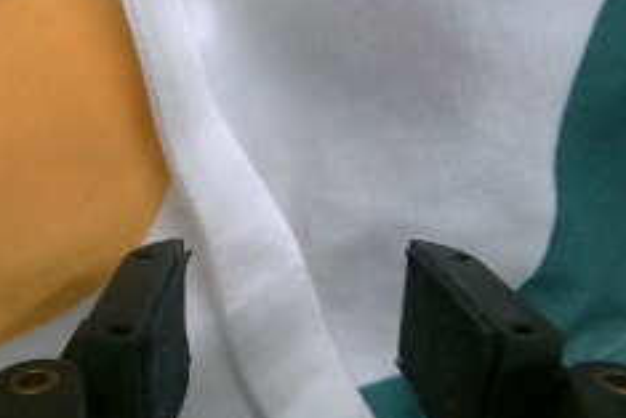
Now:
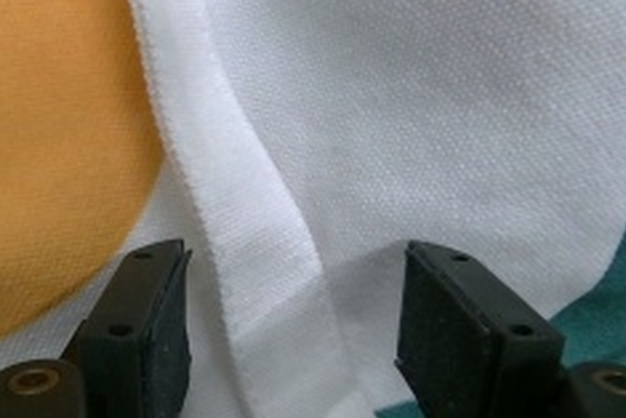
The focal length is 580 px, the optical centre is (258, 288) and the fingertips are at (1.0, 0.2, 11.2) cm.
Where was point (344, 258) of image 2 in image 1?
[323, 254]
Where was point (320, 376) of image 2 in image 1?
[308, 356]
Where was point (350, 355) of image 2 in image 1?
[333, 338]
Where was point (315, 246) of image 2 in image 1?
[298, 246]
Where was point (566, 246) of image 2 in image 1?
[505, 237]
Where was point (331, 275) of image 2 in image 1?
[313, 270]
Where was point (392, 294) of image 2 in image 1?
[364, 286]
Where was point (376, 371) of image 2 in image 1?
[358, 352]
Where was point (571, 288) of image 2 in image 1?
[516, 273]
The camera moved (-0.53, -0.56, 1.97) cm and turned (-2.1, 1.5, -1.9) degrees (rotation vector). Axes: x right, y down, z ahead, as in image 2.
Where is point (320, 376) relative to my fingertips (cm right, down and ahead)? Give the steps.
In image 1: (308, 356)
Lens distortion: small
Corrected for the turn = (308, 356) rotated by (2.1, -1.5, 1.9) degrees = (291, 336)
Shift in y = 336 - 376 = -40 px
Pixels from centre = 336 - 288 = 48 px
Depth = (focal length · move down - pixels from centre · move ahead) / shift = (580 · (-0.56) - 48 · 1.97) / (-40) = (-324.8 - 94.56) / (-40) = -419.36 / (-40) = 10.5 cm
Right of the camera = (x - centre x) · depth / focal length = (320 - 258) · 10.5 / 580 = 1.1 cm
Down from the camera = (y - centre y) · depth / focal length = (376 - 288) · 10.5 / 580 = 1.6 cm
Offset = (right, down, depth) - fingertips = (1.1, 1.6, 10.5) - (1.0, 0.2, 11.2) = (0.1, 1.4, -0.7) cm
Is that point where the fingertips would close? maybe
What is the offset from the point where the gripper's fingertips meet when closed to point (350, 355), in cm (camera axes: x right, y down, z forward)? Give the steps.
In image 1: (333, 338)
Lens distortion: small
Corrected for the turn = (333, 338) rotated by (2.1, -1.5, 1.9) degrees = (316, 319)
Shift in y = 319 - 355 = -36 px
Pixels from centre = 319 - 288 = 31 px
Depth = (focal length · move down - pixels from centre · move ahead) / shift = (580 · (-0.56) - 31 · 1.97) / (-36) = (-324.8 - 61.07) / (-36) = -385.87 / (-36) = 10.7 cm
Right of the camera = (x - centre x) · depth / focal length = (350 - 258) · 10.7 / 580 = 1.7 cm
Down from the camera = (y - centre y) · depth / focal length = (355 - 288) · 10.7 / 580 = 1.2 cm
Offset = (right, down, depth) - fingertips = (1.7, 1.2, 10.7) - (1.0, 0.2, 11.2) = (0.7, 1.0, -0.5) cm
Is that point where the fingertips would close? yes
